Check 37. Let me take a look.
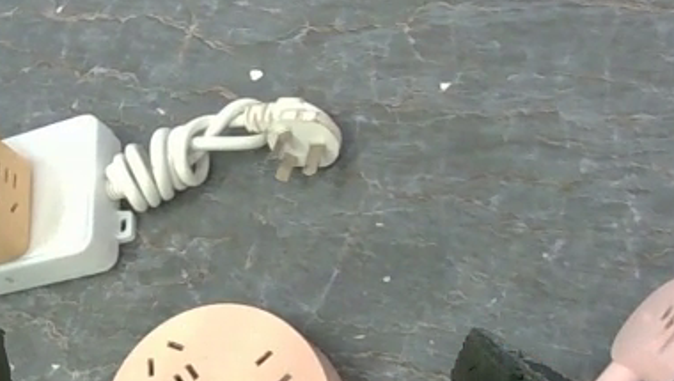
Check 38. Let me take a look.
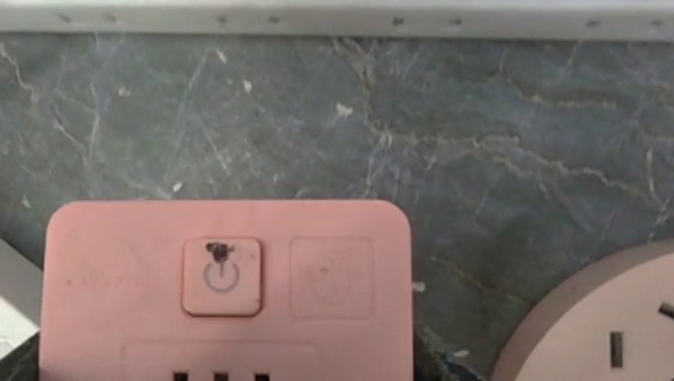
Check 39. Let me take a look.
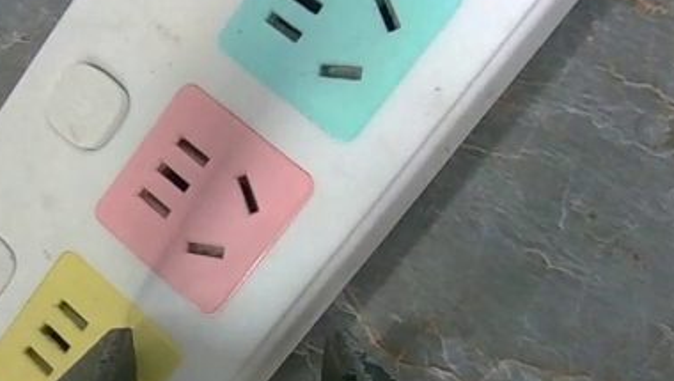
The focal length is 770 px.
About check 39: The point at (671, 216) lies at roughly 6.3 inches from the camera.
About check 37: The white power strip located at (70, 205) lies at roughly 14.0 inches from the camera.
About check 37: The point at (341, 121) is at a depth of 14.7 inches.
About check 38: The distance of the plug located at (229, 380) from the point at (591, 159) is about 4.7 inches.
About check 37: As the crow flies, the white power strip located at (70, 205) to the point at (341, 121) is 5.4 inches.
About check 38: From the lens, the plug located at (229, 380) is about 4.3 inches away.
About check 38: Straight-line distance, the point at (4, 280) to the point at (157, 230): 3.7 inches.
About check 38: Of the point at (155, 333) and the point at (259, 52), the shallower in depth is the point at (155, 333).
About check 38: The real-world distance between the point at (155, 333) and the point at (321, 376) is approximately 1.0 inches.
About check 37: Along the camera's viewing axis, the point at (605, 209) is 12.5 inches out.
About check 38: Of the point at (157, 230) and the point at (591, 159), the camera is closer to the point at (157, 230).
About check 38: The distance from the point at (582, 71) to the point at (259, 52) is 3.1 inches.
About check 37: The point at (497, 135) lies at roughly 13.7 inches from the camera.
